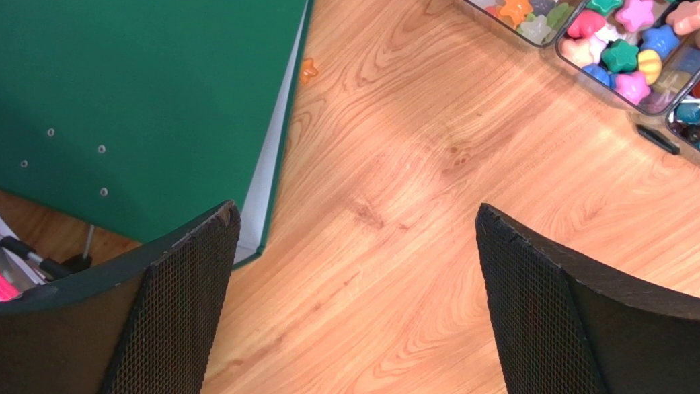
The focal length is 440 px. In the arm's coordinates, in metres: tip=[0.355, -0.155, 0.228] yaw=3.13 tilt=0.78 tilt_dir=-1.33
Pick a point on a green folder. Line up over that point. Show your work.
Green folder: pixel (124, 42)
Going straight down, the gripper lands at: (422, 146)
Error right in the image ≈ -0.239 m
Error up in the image ≈ 0.084 m
Image right, in the arm's axes = (cos(yaw), sin(yaw)) = (cos(3.13), sin(3.13)) = (-1.000, 0.012)
Image up, in the arm's axes = (-sin(yaw), cos(yaw)) = (-0.012, -1.000)
Move = error right × image right + error up × image up = -0.239 × (-1.000, 0.012) + 0.084 × (-0.012, -1.000) = (0.238, -0.087) m
Goal = tip + move = (0.355, -0.155) + (0.238, -0.087) = (0.593, -0.242) m
Distance to move = √(0.238² + (-0.087)²) = 0.253 m
Lined up to begin with (within 0.02 m)? 0.253 ≥ 0.02, so no
